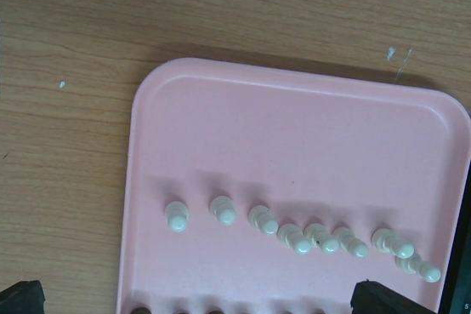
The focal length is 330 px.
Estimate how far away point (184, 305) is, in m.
0.228
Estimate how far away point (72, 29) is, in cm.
20.2
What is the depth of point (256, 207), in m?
0.221
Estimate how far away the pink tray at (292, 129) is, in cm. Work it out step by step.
Real size: about 22.0 cm
Edges: (123, 219), (451, 244)
Apparent size = sqrt((451 - 123)^2 + (244 - 219)^2) = 329 px
Depth = focal length * real size / apparent size = 330 * 22.0 / 329 = 22.1 cm
